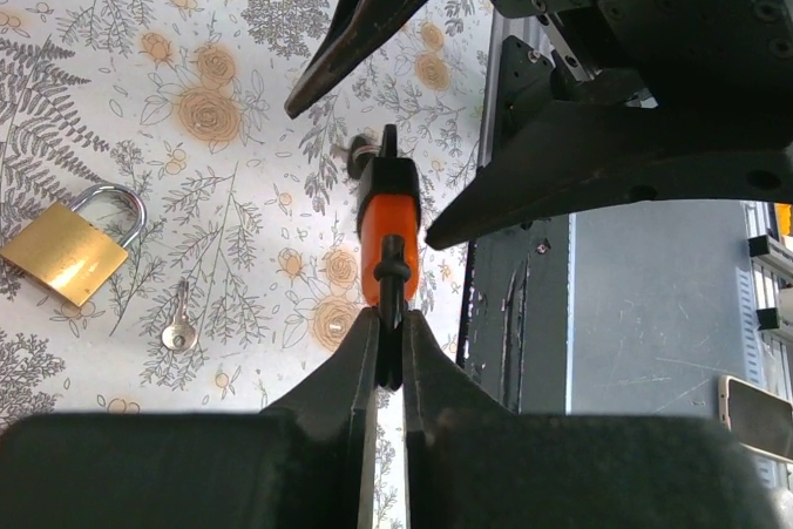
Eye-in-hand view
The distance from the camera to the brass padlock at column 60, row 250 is 26.8 cm.
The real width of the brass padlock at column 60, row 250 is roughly 4.7 cm.
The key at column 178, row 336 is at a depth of 30.5 cm.
